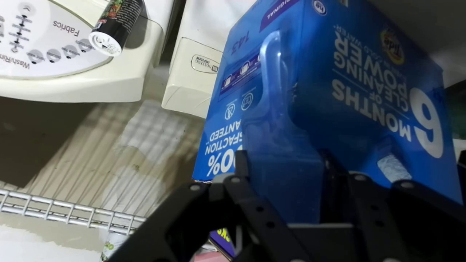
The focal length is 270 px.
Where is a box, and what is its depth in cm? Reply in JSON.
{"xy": [358, 78], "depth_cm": 26.0}
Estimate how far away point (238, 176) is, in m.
0.13
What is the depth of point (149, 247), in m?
0.08
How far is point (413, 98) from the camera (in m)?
0.31
